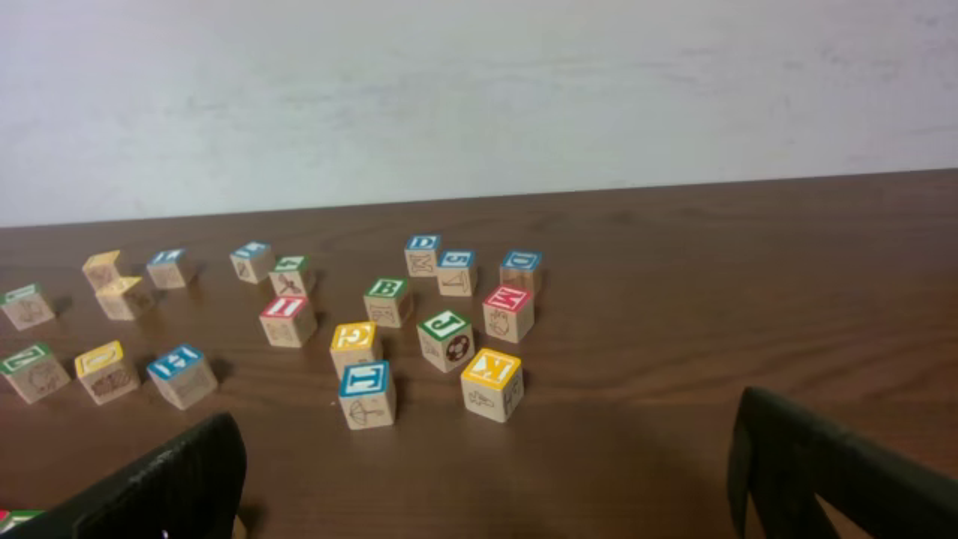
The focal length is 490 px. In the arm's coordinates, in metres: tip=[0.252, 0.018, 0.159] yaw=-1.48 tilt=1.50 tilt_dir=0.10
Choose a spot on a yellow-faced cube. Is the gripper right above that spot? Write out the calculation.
Yellow-faced cube: pixel (108, 375)
Spot straight below the gripper: below the picture
Offset right in the picture: about -0.289 m
Offset up in the picture: about 0.207 m
Picture right, in the arm's axes = (cos(yaw), sin(yaw)) = (cos(-1.48), sin(-1.48)) = (0.091, -0.996)
Picture up, in the arm's axes = (-sin(yaw), cos(yaw)) = (0.996, 0.091)
Move = offset right * picture right + offset up * picture up = -0.289 * (0.091, -0.996) + 0.207 * (0.996, 0.091) = (0.180, 0.307) m
Target = tip + move = (0.252, 0.018) + (0.180, 0.307) = (0.432, 0.325) m
Distance to move = sqrt(0.180^2 + 0.307^2) = 0.356 m
Lined up (within 0.02 m)? 0.356 >= 0.02, so no
